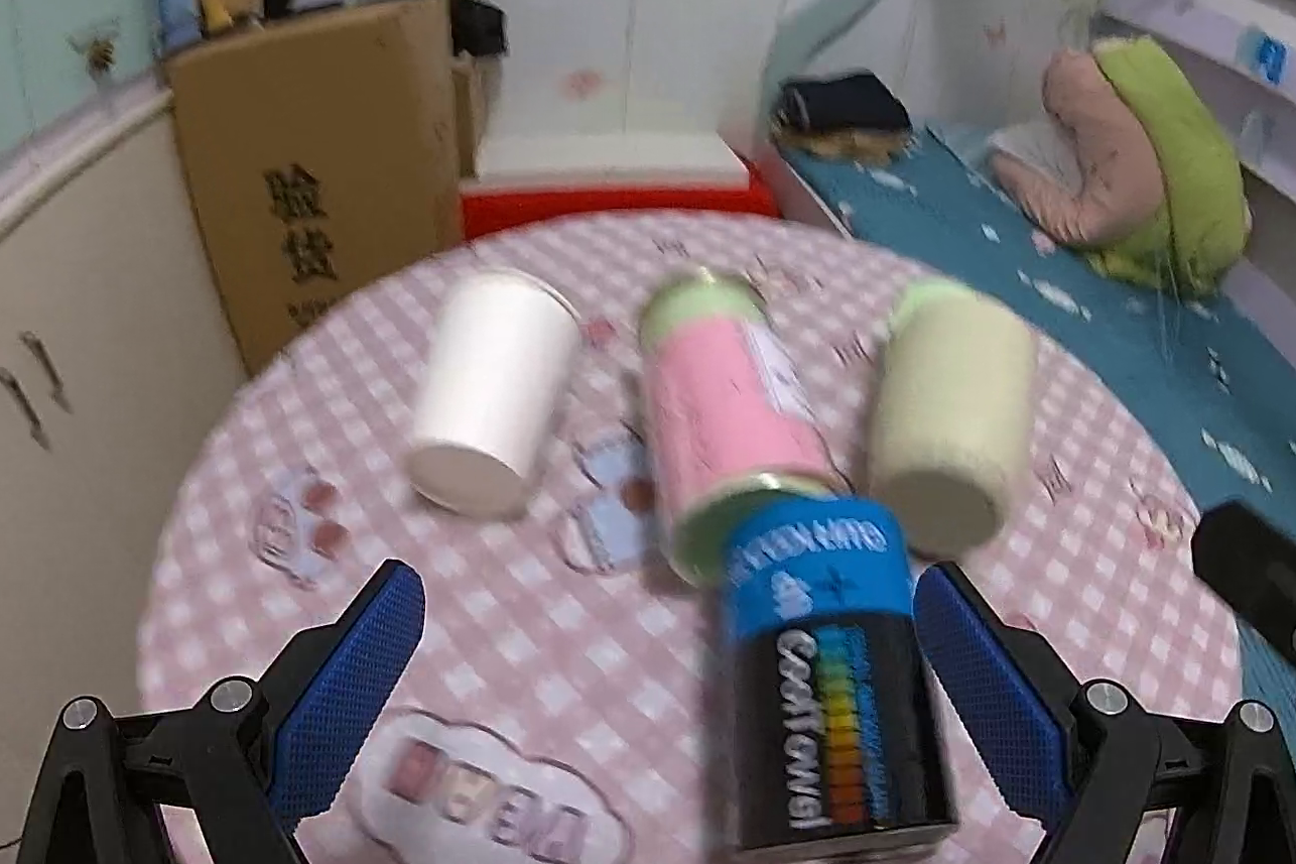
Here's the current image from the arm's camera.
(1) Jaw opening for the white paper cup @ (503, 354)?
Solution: I'd put it at 5.7 centimetres.
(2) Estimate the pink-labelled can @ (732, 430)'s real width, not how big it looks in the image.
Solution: About 6.4 centimetres.
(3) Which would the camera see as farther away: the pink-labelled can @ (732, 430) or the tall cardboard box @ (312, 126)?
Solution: I'd go with the tall cardboard box.
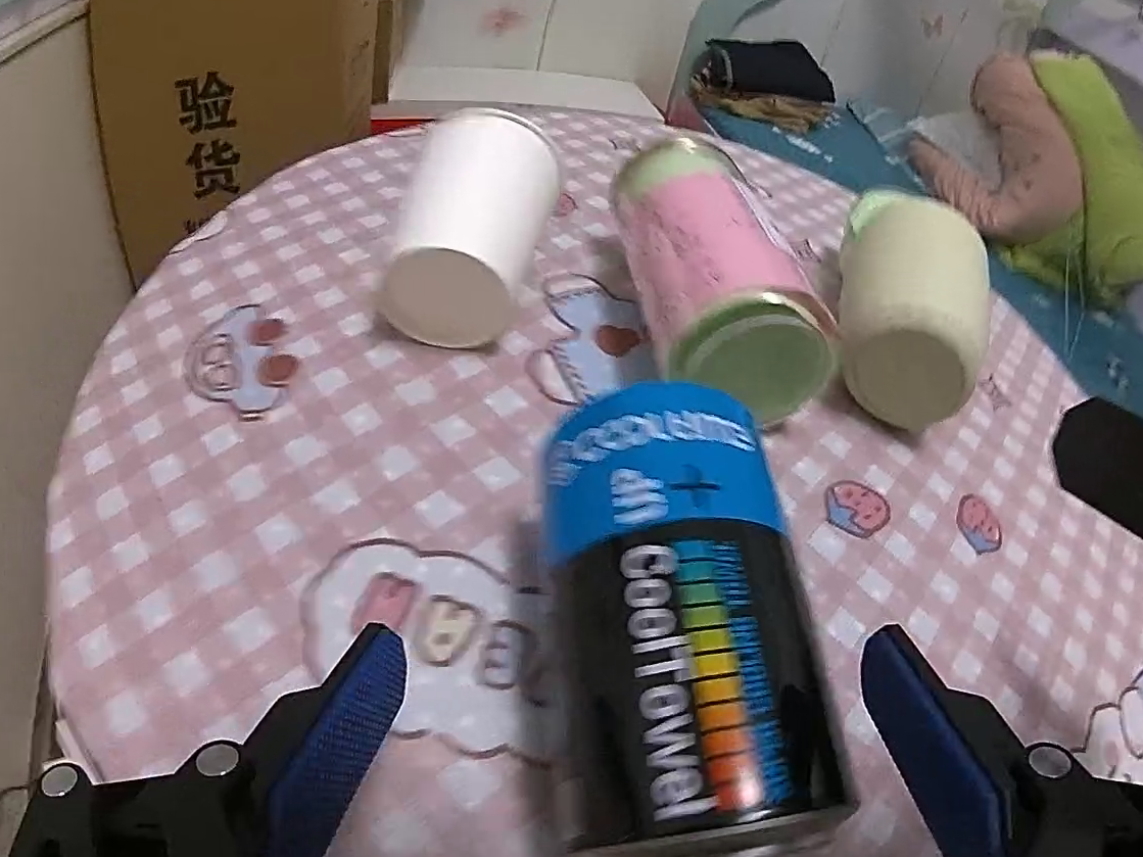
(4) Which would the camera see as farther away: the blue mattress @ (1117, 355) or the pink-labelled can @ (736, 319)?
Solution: I'd go with the blue mattress.
